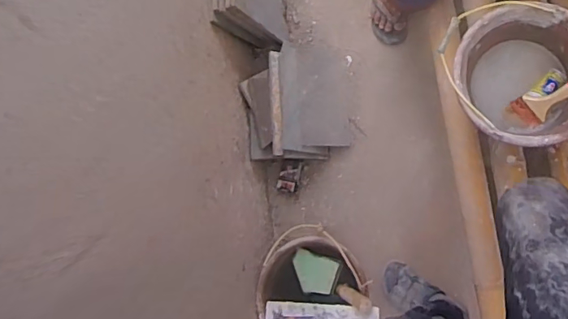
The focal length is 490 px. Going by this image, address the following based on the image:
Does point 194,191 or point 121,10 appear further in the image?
point 194,191

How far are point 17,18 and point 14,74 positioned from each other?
0.072m

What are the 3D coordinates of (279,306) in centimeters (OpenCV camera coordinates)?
(-0.4, 35.6, 124.3)

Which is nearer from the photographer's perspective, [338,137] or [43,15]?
[43,15]

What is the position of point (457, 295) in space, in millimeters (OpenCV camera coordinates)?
(487, 380, 1333)

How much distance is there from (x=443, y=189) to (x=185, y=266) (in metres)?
0.750

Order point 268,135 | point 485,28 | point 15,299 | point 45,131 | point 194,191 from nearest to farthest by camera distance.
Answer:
point 15,299 → point 45,131 → point 485,28 → point 194,191 → point 268,135

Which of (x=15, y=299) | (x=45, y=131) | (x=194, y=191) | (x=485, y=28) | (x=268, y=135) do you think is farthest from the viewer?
(x=268, y=135)

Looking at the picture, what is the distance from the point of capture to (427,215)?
1376 millimetres

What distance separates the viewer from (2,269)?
0.602 metres

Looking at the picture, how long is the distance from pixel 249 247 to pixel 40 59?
0.713m

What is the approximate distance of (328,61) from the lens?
1432 mm

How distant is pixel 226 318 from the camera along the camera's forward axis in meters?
1.090

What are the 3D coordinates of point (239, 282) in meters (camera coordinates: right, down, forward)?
(-0.094, 0.281, 1.192)

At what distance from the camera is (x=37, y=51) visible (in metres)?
0.699

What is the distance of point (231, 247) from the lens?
46.60 inches

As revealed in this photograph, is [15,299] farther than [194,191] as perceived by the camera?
No

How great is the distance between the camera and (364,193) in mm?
1431

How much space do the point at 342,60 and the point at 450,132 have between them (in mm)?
461

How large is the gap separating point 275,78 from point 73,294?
2.757ft

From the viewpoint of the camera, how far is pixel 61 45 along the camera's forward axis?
0.745m

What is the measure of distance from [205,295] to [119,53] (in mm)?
489

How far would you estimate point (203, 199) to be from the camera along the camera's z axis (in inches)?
43.50
